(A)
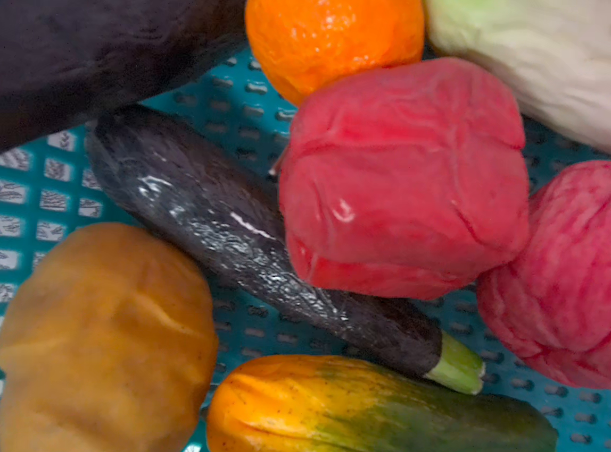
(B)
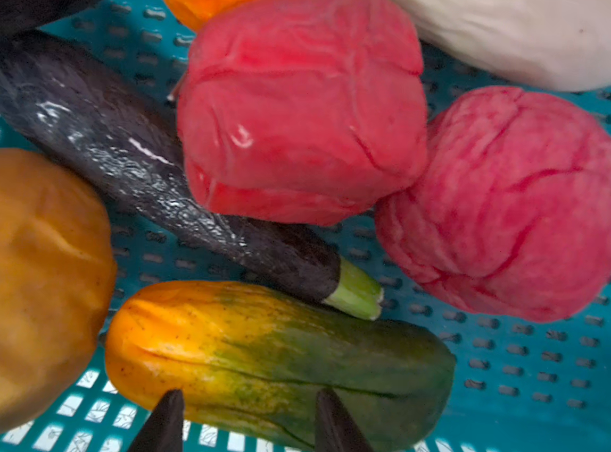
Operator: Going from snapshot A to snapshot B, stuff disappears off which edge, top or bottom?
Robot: Top.
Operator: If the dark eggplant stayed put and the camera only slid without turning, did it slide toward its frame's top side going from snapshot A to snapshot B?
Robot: No.
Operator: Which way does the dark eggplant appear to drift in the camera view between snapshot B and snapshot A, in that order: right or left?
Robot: Right.
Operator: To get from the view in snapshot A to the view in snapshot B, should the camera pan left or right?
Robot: Right.
